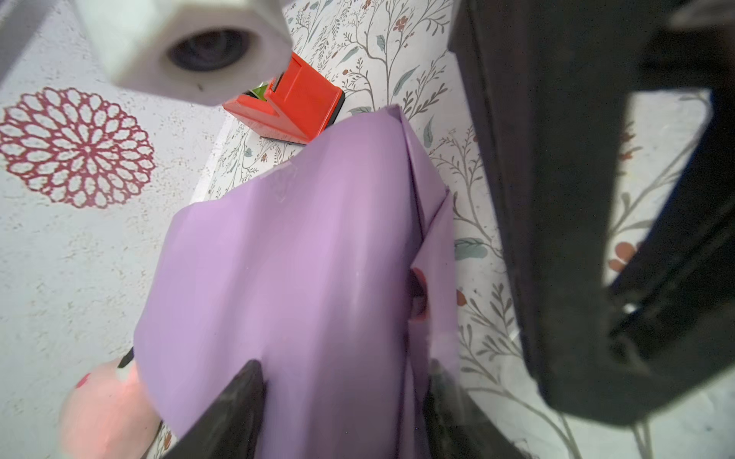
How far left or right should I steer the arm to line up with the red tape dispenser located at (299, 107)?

left by 0.040 m

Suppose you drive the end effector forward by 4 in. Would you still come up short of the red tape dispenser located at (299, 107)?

yes

